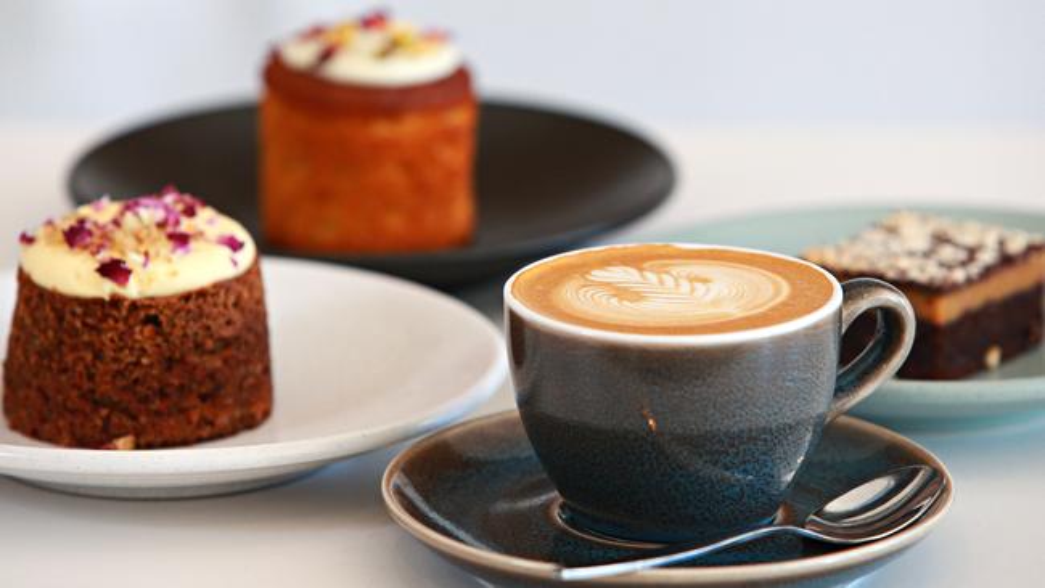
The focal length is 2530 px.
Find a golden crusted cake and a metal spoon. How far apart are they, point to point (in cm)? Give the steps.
Golden crusted cake: at (367, 140), depth ≈ 90.9 cm
Metal spoon: at (823, 524), depth ≈ 63.8 cm
Difference in the image plane ≈ 17.4 cm
Depth difference = 90.9 - 63.8 = 27.1 cm
Distance = sqrt(difference in the image plane^2 + depth difference^2) = sqrt(17.4^2 + 27.1^2) = 32.2 cm
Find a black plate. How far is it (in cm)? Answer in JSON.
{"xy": [513, 183], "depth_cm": 98.6}
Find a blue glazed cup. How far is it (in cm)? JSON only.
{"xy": [692, 408], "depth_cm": 61.9}
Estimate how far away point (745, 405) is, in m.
0.62
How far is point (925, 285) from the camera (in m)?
0.75
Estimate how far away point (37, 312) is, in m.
0.71
